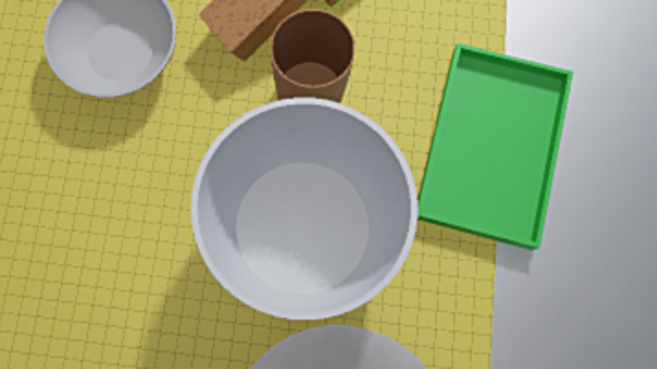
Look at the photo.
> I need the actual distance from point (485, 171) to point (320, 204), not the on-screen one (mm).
135
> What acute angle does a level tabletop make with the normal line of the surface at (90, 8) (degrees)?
43
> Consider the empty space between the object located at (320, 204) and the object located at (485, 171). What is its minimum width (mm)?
27
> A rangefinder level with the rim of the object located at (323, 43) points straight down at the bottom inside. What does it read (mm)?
80
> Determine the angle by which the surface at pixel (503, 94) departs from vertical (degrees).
90
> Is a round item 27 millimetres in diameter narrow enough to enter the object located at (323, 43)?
Yes.
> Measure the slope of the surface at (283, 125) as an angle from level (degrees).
82
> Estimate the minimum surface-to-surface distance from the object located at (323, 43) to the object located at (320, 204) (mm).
11
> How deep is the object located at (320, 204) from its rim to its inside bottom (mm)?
84
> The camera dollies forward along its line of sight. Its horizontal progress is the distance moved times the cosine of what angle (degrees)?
76
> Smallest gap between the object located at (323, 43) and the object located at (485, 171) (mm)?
78
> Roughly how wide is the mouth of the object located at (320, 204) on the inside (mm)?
138
